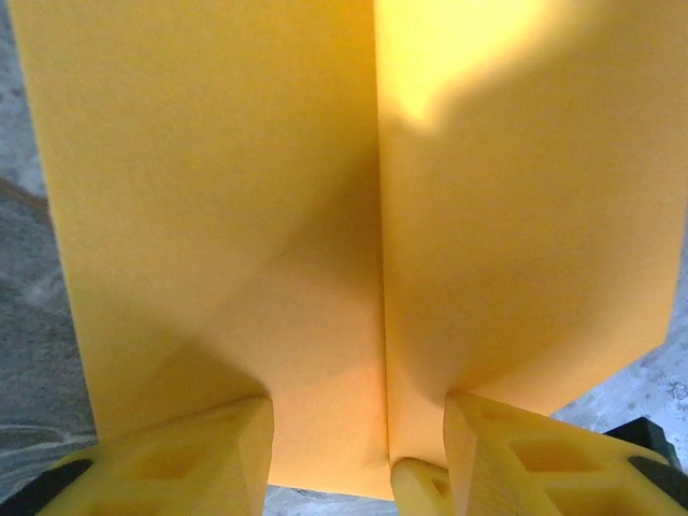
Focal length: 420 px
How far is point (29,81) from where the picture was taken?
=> Around 42 mm
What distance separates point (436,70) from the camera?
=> Around 61 mm
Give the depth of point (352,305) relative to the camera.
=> Around 83 mm
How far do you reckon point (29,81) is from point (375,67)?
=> Around 42 mm
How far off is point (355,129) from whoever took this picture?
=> Around 64 mm
